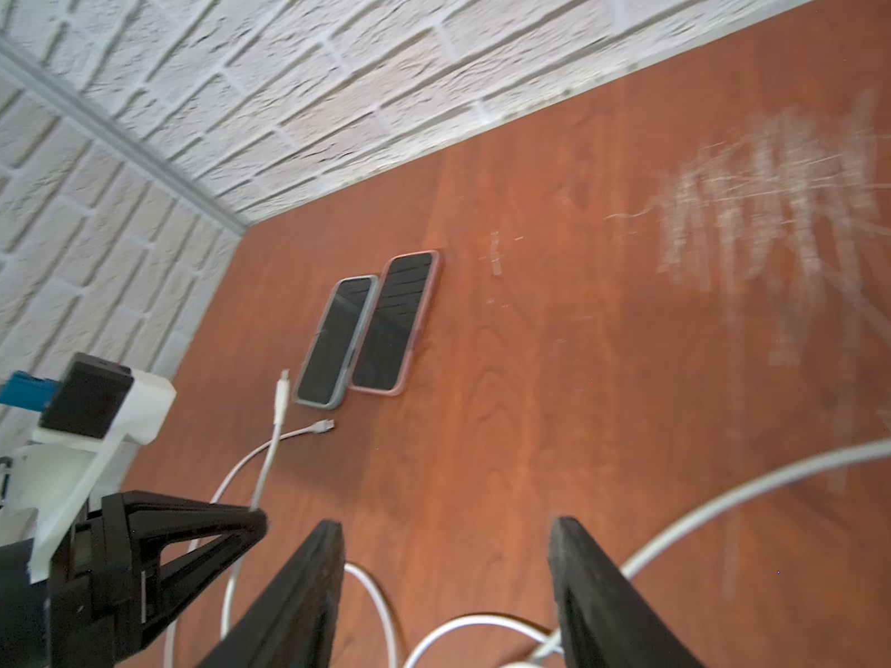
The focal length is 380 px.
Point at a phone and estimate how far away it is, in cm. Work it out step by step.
Position in the image: (385, 353)
Edges: (373, 392), (415, 252)
Size in the image = sqrt((415 - 373)**2 + (392 - 252)**2) = 146 px
True size ~ 15.5 cm
Depth = focal length * true size / size in the image = 380 * 15.5 / 146 = 40.3 cm
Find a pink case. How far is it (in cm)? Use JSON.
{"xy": [436, 258], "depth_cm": 40.6}
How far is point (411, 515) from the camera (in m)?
0.290
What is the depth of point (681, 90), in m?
0.340
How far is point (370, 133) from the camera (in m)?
0.537
